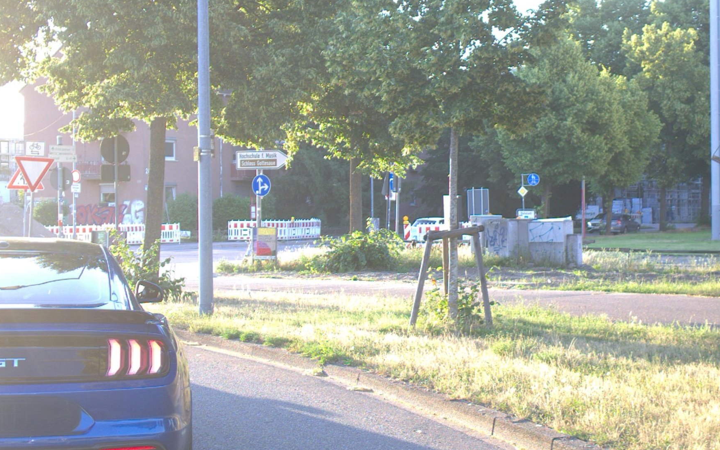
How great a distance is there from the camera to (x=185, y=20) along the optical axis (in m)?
21.2

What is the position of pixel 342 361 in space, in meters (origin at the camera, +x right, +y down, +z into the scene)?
(-0.17, 1.31, 13.61)

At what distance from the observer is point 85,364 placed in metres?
6.60

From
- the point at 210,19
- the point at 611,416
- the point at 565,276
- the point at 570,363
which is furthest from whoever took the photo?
the point at 565,276

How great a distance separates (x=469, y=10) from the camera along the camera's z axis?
1528cm

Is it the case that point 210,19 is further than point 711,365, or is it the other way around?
point 210,19

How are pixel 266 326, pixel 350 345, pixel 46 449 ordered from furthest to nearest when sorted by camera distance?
1. pixel 266 326
2. pixel 350 345
3. pixel 46 449

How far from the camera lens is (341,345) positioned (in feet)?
51.3

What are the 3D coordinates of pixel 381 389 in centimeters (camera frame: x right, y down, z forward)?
(19, 143, 1230)

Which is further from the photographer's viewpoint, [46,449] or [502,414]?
[502,414]

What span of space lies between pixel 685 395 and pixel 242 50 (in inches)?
460

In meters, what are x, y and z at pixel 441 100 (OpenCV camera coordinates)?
(0.91, -1.37, 15.73)

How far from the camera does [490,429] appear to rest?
10.1 metres

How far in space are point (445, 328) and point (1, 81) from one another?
12.4m

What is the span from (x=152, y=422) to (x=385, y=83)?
10028mm

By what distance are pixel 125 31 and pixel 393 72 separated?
246 inches

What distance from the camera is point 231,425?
10.8m

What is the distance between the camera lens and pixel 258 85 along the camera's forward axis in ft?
76.3

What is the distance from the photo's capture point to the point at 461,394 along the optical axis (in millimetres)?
11168

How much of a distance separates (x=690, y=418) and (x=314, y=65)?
13.5 meters

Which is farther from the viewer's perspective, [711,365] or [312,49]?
[312,49]

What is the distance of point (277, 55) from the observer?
22649 millimetres

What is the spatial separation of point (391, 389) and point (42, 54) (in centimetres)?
1579
